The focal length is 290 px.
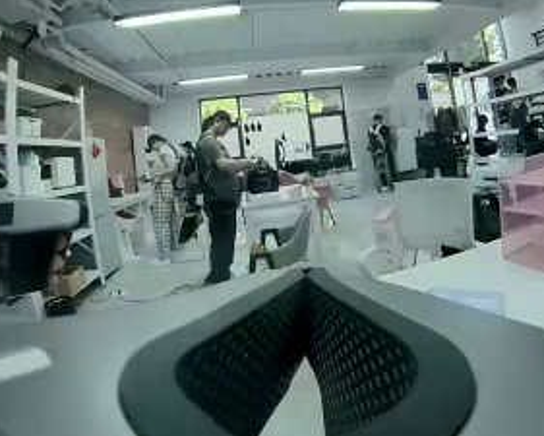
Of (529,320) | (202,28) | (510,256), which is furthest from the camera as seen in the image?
(202,28)

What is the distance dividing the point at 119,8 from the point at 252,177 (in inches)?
88.90

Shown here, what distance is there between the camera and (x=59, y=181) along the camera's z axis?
2.346 metres

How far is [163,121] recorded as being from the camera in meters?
5.037

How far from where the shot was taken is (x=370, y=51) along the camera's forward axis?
410.3 centimetres

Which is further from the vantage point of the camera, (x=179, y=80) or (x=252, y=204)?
(x=179, y=80)

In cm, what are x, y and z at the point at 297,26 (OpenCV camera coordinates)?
(29.5, -258.5, 339.0)

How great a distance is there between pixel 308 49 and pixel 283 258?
3.854 meters

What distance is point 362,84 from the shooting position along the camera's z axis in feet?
15.080

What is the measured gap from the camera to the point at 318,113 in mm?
4741

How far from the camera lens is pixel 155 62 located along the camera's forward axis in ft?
13.557

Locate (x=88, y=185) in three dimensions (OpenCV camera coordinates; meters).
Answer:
(-1.800, -0.234, 2.696)

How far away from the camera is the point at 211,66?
4.222m

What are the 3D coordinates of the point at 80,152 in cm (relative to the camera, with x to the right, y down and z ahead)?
(-191.7, -54.6, 265.6)

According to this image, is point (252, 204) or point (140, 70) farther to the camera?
point (140, 70)

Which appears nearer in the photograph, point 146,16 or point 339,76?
point 146,16

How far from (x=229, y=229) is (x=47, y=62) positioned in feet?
9.838

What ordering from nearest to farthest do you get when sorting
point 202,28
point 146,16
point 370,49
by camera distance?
point 146,16, point 202,28, point 370,49

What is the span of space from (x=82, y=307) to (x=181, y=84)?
3821 mm

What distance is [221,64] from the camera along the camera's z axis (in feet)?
13.724

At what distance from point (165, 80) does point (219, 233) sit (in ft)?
11.975

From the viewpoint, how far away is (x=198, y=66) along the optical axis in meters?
4.200

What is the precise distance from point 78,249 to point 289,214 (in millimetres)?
2210
